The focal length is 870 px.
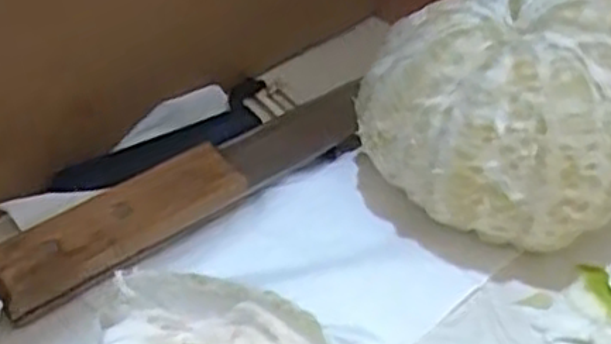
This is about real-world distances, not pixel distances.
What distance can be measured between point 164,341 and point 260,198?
13.1 cm

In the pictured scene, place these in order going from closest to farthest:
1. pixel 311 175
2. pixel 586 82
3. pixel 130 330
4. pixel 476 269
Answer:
1. pixel 130 330
2. pixel 586 82
3. pixel 476 269
4. pixel 311 175

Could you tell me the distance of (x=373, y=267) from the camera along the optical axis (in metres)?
0.35

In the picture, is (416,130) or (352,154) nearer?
(416,130)

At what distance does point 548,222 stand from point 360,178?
89mm

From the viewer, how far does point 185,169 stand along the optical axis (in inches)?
13.95

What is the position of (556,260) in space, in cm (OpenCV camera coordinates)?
(9.9, 3.4, 35.6)

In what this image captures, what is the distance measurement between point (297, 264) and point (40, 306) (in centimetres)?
9.8

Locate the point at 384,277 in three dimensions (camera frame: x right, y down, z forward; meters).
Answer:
(0.030, 0.040, 0.342)

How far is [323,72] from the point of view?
47.7cm

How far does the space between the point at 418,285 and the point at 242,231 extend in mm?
73

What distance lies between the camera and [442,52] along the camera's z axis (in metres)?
0.33

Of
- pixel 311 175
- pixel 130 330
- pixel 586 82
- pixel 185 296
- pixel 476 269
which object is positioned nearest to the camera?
pixel 130 330

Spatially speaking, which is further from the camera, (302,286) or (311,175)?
(311,175)

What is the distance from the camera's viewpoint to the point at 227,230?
14.13 inches

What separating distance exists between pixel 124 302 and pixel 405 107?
13.8 centimetres

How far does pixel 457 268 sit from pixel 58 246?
0.15m

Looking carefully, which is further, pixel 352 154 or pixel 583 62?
pixel 352 154

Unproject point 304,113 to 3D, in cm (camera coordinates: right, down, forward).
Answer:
(-0.1, -2.7, 40.3)

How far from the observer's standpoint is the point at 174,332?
252 mm

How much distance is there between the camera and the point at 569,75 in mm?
317

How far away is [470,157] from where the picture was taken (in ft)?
1.05

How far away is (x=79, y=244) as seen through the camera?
0.33 meters
